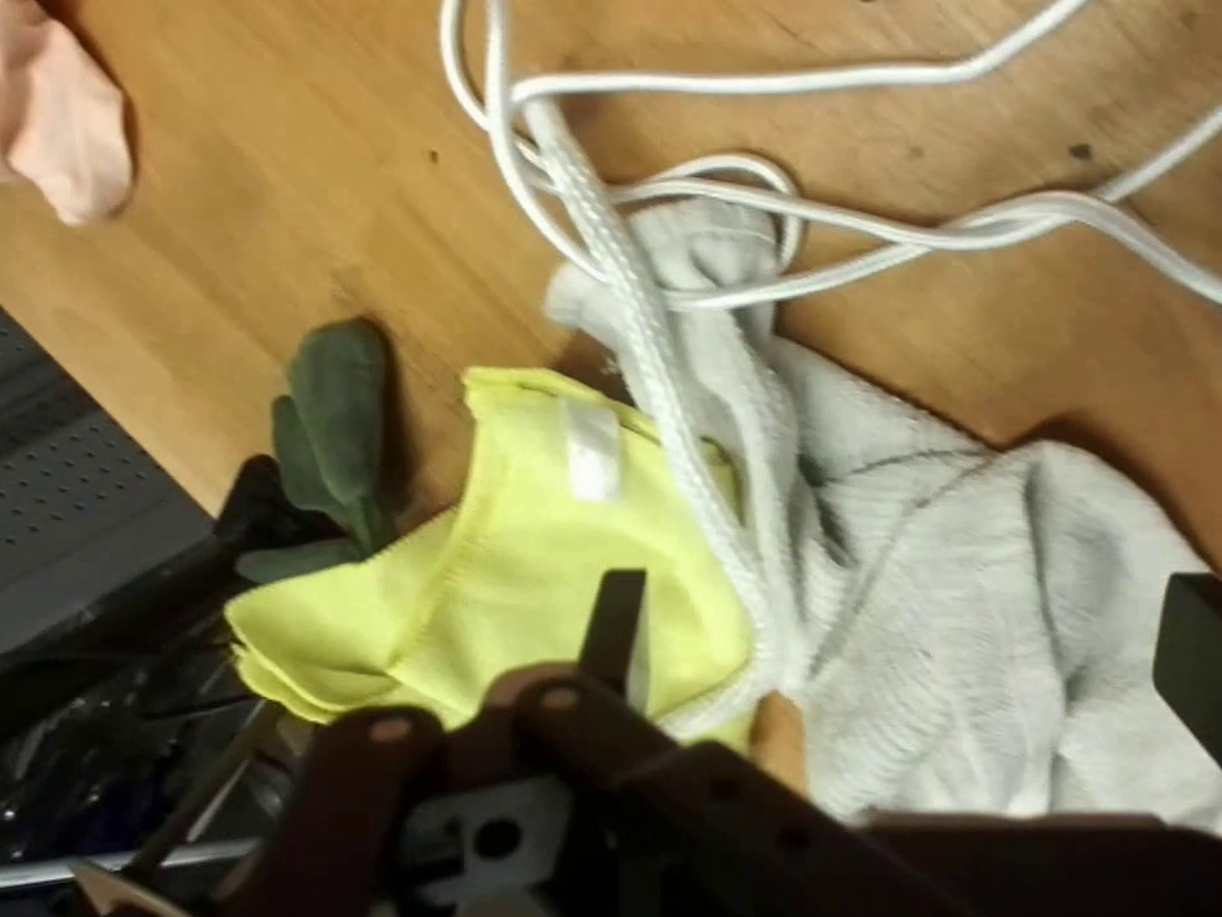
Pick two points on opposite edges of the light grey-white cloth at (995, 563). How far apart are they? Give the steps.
Real size ≈ 12.8 cm
Endpoints: (783, 600), (1177, 532)
Size in pixels = √((1177 − 783)² + (600 − 532)²) = 400 px
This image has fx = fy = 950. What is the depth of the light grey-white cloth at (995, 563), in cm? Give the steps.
Depth = focal length × real size / size in pixels = 950 × 12.8 / 400 = 30.4 cm
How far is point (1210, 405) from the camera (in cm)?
28.5
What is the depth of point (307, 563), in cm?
43.7
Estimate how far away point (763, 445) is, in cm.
31.5
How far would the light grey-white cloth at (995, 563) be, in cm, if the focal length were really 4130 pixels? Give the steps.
Depth = focal length × real size / size in pixels = 4130 × 12.8 / 400 = 132.2 cm
